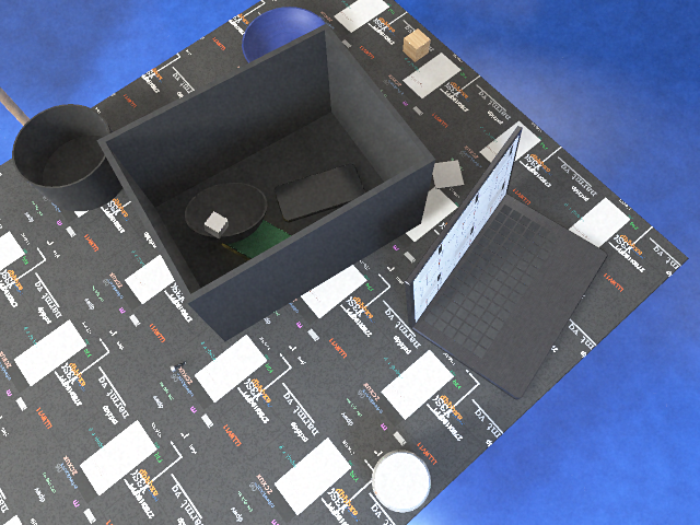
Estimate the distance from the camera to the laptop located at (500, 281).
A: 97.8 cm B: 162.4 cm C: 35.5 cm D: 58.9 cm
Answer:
A
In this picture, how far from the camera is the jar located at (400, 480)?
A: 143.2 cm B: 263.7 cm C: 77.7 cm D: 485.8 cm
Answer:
C
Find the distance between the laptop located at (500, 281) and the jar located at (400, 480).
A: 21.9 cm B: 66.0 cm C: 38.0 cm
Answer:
C
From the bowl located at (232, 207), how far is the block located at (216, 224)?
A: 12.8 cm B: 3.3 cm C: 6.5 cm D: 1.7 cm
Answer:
A
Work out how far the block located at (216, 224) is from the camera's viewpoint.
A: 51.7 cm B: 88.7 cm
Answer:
B
